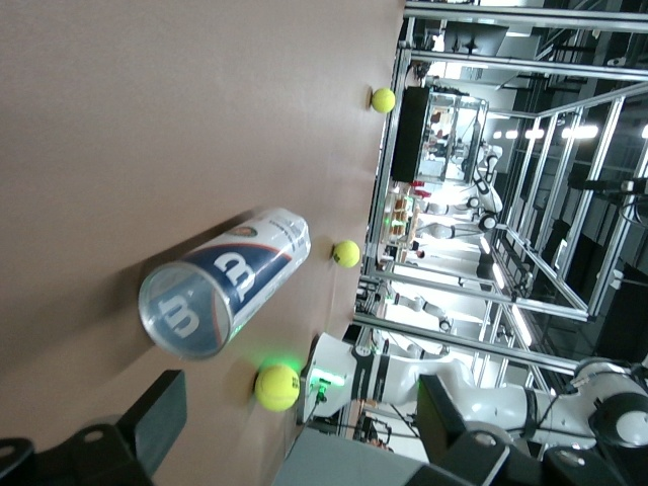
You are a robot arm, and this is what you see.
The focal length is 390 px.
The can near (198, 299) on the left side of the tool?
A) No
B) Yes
B) Yes

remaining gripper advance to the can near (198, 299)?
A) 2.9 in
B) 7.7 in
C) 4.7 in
C) 4.7 in

